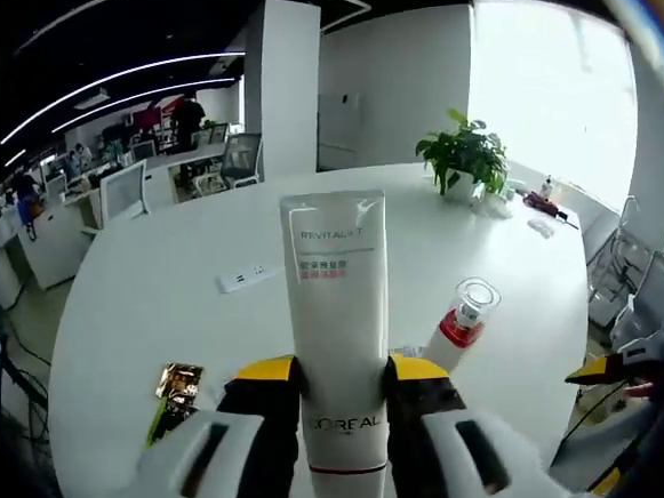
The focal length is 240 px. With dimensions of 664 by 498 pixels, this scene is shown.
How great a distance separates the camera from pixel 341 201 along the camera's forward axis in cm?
9.5

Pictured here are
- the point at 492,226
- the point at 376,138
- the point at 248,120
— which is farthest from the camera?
the point at 376,138

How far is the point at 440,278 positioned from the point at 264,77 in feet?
9.050

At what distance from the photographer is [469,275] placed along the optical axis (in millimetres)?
456

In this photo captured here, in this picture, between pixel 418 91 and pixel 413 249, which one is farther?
pixel 418 91

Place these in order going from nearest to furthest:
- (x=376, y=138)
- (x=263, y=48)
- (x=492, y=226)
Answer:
(x=492, y=226) → (x=263, y=48) → (x=376, y=138)

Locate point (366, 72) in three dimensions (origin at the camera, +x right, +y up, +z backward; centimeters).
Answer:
(45.5, 237.4, -258.5)

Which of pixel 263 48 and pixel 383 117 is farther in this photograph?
pixel 383 117

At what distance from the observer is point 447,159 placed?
30.54 inches

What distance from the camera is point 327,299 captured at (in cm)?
9.6

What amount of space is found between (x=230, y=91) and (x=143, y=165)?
4209 mm

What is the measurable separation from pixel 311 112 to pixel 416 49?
1.537 m

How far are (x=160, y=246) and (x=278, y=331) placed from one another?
17.64 inches

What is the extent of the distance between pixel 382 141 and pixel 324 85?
156.4cm

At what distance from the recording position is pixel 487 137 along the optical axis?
0.717 metres

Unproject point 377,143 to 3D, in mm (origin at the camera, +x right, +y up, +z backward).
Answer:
(592, 1373, -2884)

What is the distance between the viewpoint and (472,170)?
0.715 metres

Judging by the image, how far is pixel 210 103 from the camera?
13.183 feet

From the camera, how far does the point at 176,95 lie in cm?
353.2

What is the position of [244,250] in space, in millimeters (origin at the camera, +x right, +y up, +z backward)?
(-199, -4, -520)

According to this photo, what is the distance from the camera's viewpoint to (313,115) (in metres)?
2.691

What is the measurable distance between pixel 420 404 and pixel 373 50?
3560mm

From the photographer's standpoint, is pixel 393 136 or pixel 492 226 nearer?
pixel 492 226
